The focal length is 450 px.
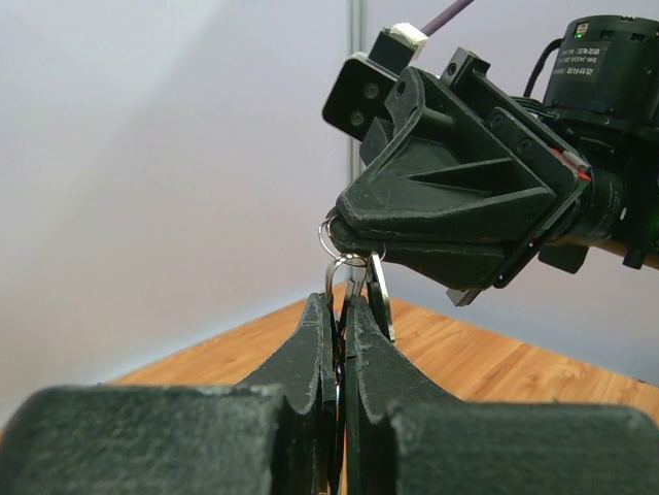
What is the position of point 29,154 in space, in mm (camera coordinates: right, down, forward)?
(-406, -126, 610)

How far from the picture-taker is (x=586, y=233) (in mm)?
236

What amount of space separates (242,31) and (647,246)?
757mm

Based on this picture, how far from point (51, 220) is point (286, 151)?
0.448 metres

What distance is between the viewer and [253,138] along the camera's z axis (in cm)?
86.2

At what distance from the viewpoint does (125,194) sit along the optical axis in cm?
71.1

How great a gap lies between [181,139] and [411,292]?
1.984ft

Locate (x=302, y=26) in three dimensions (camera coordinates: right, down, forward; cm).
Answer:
(-5.4, -44.2, 89.4)

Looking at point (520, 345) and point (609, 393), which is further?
point (520, 345)

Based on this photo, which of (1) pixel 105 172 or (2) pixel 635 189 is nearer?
(2) pixel 635 189

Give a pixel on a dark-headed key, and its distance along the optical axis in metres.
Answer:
(379, 297), 0.133 metres

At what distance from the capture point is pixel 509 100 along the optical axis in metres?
0.190

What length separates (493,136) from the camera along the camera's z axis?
17.6cm

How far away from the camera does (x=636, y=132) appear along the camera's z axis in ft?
0.742

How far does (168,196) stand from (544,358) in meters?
0.704

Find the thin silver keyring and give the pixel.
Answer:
(322, 241)

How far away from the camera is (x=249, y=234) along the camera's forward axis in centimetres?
89.9

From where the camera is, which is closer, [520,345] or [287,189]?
[520,345]

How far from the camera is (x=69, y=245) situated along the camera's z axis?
0.667m
